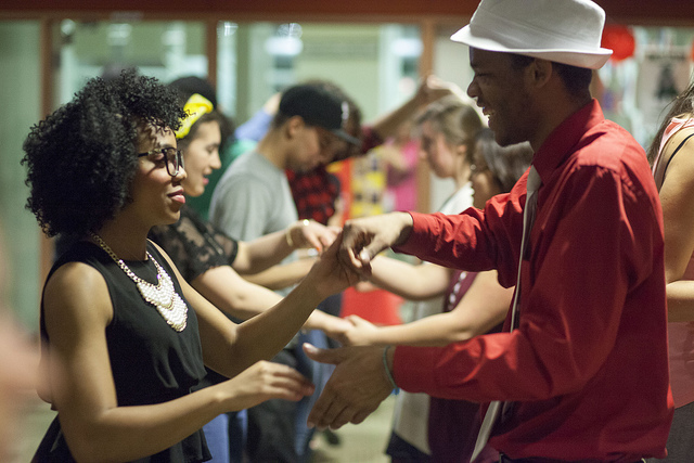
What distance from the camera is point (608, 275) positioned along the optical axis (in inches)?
49.8

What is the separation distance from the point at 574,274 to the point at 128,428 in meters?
0.87

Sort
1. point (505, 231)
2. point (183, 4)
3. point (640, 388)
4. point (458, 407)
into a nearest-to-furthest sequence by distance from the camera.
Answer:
point (640, 388) < point (505, 231) < point (458, 407) < point (183, 4)

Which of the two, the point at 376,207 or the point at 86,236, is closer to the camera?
the point at 86,236

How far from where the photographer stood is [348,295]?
17.8ft

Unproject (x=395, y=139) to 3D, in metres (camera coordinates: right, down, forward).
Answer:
(0.40, -0.76, 5.81)

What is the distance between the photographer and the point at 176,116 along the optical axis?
5.53 ft

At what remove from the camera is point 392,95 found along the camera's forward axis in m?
5.89

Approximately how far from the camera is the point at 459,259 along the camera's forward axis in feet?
5.74

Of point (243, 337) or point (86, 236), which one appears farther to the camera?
point (243, 337)

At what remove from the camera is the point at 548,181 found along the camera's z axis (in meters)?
1.46

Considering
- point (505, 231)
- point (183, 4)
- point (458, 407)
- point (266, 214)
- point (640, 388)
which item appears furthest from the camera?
point (183, 4)

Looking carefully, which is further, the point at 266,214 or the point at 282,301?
the point at 266,214

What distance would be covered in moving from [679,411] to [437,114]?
5.69 feet

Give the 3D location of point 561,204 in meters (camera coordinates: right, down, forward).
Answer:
(0.41, -0.05, 1.35)

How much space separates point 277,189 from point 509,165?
1127 millimetres

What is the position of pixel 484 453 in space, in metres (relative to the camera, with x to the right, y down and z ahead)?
(0.41, 0.67, 2.11)

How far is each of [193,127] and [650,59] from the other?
4418 millimetres

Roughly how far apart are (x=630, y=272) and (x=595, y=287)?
11 cm

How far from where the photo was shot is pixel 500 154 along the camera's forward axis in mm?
2555

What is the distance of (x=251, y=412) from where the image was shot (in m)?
2.99

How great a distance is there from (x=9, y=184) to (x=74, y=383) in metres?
5.20

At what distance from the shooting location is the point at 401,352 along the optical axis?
1.39 m
